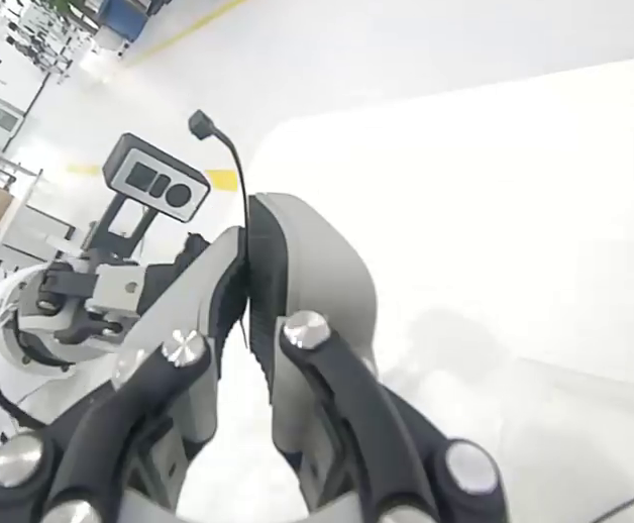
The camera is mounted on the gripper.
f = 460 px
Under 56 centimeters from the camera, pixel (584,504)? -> Yes
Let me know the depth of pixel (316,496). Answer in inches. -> Around 3.5 inches.
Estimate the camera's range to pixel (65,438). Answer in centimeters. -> The depth is 7.3 centimeters.
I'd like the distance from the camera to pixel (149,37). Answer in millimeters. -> Approximately 4453 millimeters.
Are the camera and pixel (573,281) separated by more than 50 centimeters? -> No
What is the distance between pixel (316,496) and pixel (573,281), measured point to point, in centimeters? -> I get 27.1 centimeters.
